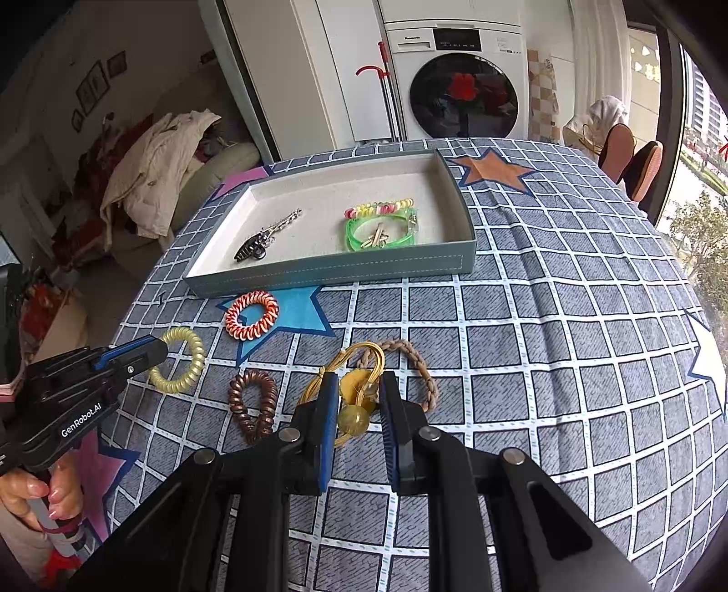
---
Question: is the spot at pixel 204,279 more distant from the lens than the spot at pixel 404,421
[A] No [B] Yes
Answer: B

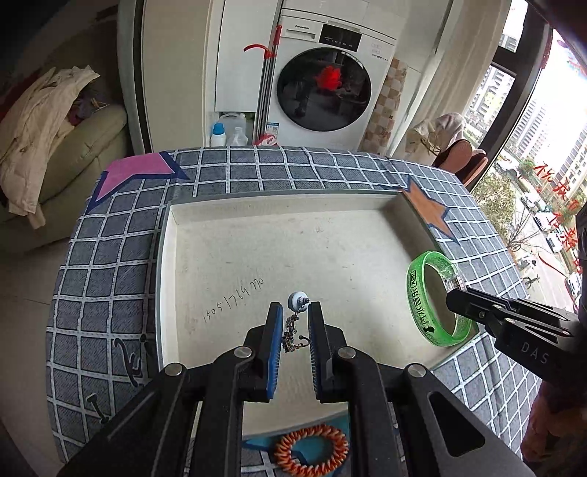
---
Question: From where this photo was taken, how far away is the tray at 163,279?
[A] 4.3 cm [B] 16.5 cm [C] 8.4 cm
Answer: B

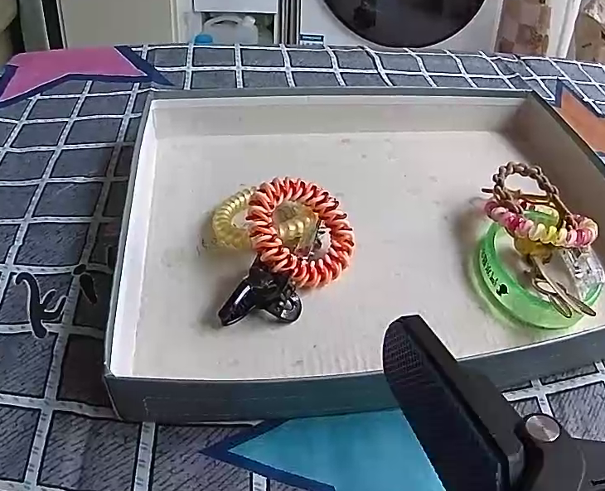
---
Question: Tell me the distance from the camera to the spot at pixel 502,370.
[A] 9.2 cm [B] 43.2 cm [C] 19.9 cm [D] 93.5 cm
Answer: C

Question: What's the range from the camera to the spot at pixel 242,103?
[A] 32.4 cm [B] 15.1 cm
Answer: A

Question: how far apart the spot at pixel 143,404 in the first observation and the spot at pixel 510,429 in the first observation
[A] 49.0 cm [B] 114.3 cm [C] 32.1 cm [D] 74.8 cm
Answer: C

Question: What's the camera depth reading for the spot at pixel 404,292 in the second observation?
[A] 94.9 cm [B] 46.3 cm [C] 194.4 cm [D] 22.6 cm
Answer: D

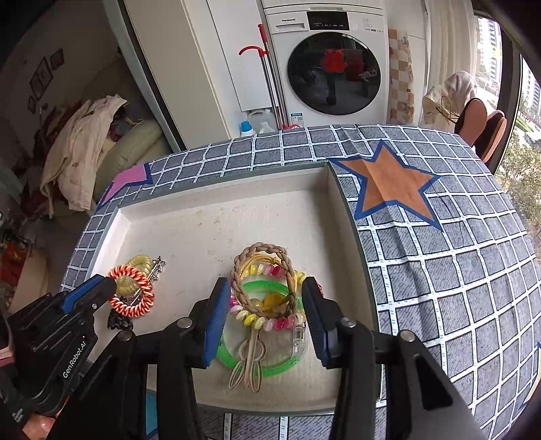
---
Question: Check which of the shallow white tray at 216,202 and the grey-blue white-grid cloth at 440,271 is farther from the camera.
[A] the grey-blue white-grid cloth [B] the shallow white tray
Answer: B

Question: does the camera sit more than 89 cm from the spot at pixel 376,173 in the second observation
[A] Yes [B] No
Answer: B

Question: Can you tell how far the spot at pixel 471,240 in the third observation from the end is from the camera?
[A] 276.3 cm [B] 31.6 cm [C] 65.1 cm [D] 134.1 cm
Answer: B

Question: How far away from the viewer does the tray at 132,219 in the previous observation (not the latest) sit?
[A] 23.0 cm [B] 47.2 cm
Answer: A

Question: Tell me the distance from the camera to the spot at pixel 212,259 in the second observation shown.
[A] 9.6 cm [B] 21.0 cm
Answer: B

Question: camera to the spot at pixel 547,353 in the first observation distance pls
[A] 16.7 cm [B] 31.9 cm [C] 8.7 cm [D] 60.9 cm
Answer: A

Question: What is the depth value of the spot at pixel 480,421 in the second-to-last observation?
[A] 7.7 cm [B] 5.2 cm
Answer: A

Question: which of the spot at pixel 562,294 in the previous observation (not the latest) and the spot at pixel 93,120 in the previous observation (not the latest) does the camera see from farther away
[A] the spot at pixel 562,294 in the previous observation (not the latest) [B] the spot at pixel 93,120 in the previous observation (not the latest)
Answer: B

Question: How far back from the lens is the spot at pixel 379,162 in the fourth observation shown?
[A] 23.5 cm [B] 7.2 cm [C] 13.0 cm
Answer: A

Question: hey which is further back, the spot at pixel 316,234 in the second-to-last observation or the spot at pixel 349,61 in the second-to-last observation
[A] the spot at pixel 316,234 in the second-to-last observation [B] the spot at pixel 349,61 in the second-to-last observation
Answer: B

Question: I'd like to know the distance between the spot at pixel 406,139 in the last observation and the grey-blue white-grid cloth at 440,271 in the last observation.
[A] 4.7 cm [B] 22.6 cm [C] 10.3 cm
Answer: B

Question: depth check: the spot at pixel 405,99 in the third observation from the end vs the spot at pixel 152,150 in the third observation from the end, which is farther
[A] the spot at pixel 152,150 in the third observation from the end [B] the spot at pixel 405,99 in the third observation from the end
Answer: B

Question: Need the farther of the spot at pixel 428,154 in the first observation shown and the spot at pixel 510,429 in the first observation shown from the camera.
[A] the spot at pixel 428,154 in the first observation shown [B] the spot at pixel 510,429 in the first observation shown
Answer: A

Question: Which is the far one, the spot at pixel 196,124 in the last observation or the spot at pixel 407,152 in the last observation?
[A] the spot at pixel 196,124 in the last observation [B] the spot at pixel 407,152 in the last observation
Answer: A

